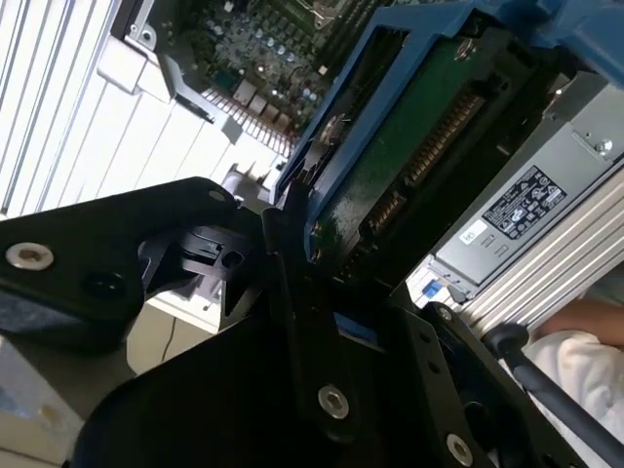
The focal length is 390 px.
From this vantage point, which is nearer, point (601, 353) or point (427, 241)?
point (427, 241)

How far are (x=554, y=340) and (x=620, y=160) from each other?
58.5cm

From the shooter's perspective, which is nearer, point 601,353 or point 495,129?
point 495,129

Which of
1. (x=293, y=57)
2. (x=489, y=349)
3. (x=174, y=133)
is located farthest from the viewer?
(x=489, y=349)

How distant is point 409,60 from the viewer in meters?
0.110

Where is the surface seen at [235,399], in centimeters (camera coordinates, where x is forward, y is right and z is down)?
(6.7, -1.3, 2.9)

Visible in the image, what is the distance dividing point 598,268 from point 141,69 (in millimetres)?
705

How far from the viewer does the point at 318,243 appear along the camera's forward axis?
0.123 meters

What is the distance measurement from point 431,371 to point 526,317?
0.678 meters

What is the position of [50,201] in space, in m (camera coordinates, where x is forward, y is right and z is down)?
(0.550, -0.374, -0.044)

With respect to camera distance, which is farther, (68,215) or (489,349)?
(489,349)

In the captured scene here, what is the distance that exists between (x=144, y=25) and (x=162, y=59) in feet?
0.086

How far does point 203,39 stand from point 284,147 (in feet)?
0.549

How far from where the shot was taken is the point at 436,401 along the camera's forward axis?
0.259 ft

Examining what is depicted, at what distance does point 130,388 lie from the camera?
0.060 m

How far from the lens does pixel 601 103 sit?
0.323 metres

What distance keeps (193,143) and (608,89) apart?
44.2 cm

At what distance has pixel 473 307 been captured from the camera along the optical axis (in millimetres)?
635

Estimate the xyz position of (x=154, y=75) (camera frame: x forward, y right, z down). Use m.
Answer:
(0.309, -0.125, -0.126)

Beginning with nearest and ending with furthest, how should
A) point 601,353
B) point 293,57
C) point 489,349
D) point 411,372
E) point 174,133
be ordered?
point 411,372
point 293,57
point 174,133
point 489,349
point 601,353

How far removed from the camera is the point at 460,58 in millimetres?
92

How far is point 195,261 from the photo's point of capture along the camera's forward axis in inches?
4.16

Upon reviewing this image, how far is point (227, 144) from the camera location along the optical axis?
50.4cm
